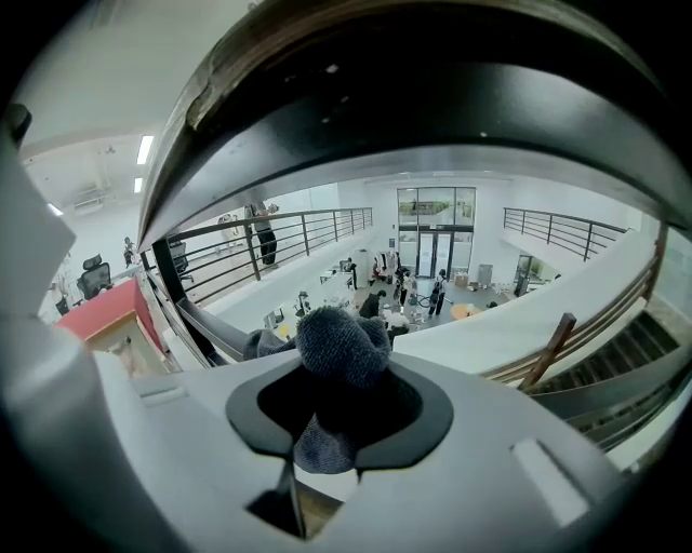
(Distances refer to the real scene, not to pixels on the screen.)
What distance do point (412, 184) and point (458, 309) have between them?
15.733 ft

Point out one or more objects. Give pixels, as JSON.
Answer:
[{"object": "grey cloth", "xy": [342, 349]}]

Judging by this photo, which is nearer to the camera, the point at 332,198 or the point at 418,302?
the point at 332,198

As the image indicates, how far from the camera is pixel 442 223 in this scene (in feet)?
19.08

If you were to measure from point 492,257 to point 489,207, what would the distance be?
199.7 cm

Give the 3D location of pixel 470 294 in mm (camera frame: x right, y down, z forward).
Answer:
(4926, 883, 5432)

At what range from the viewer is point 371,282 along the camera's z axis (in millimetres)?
7399

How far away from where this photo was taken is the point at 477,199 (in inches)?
192.64

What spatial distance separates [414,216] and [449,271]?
280.1 centimetres

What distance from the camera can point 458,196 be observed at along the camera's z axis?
522.1cm

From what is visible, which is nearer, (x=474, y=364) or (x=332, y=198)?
(x=474, y=364)

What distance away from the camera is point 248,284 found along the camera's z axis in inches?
73.54

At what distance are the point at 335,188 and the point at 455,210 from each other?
4796mm

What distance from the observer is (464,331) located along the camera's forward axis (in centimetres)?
130.5

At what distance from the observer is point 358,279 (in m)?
7.24

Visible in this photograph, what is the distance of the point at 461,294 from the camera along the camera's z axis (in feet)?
18.02

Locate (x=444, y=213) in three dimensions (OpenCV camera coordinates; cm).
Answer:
(395.3, -231.3, 566.3)

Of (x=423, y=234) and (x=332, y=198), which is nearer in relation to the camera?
(x=332, y=198)
